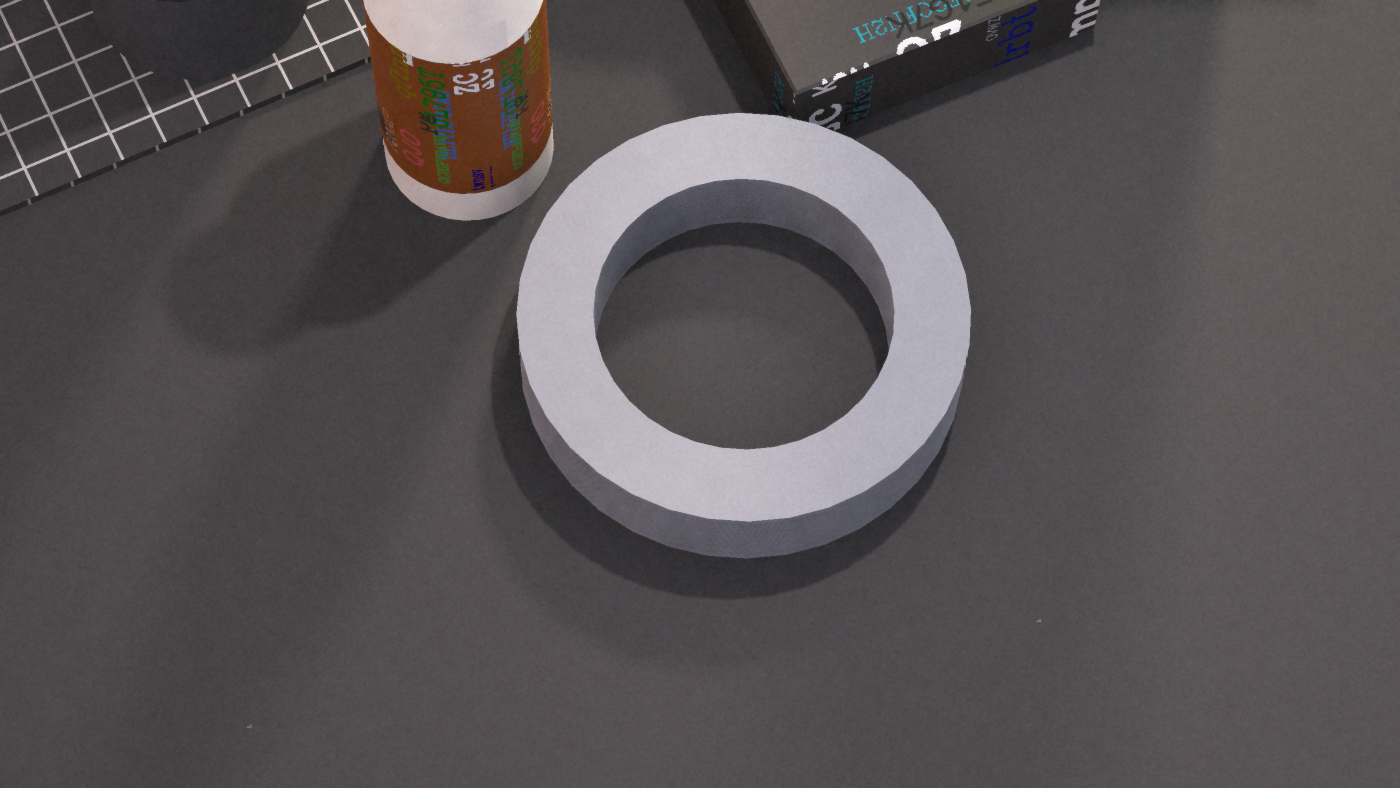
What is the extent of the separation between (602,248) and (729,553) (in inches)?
3.32

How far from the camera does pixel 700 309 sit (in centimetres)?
92.6

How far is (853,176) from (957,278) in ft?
0.13

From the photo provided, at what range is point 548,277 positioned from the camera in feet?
2.96

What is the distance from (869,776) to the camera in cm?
87.3

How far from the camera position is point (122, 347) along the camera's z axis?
36.20 inches

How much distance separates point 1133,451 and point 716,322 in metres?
0.11

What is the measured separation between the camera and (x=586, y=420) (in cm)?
88.6

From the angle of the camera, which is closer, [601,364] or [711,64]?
[601,364]

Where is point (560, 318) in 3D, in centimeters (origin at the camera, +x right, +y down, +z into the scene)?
(-3.5, -1.9, 89.8)

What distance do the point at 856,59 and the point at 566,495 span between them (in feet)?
0.45

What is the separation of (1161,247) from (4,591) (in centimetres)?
31.1

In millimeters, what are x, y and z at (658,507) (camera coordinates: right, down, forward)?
(-10, 28, 878)

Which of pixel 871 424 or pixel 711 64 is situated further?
pixel 711 64

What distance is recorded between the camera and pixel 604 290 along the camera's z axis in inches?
36.14

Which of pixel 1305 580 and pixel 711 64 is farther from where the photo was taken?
pixel 711 64

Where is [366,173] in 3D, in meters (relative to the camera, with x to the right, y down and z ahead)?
(-0.088, -0.058, 0.942)

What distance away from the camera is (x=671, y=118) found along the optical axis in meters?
0.95

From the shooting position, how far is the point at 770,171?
0.92 metres

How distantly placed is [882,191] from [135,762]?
0.24 m

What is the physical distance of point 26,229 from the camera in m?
0.93
